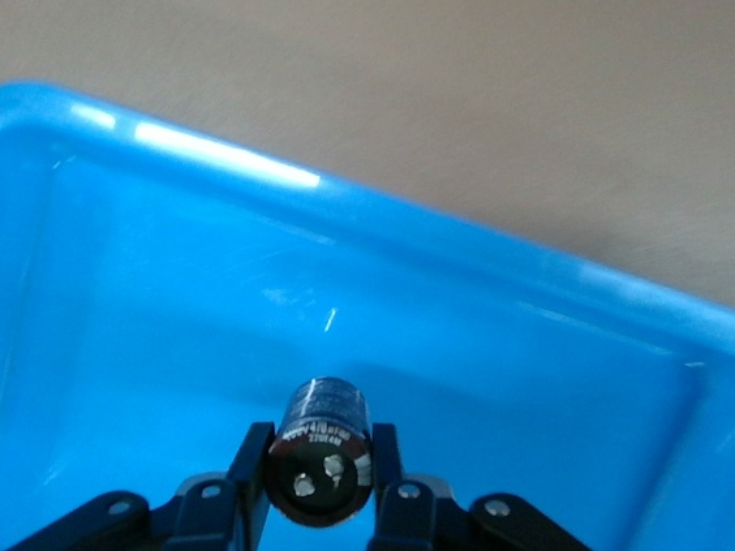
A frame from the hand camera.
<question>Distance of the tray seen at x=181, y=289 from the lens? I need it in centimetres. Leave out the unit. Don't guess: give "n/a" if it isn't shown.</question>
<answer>20.9</answer>
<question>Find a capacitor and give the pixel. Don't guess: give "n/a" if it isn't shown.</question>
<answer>x=319, y=448</answer>
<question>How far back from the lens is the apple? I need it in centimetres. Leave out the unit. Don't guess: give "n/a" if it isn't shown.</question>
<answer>n/a</answer>
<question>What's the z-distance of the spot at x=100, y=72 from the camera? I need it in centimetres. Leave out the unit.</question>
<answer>19.7</answer>
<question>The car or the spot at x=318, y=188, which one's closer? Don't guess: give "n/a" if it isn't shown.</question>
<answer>n/a</answer>
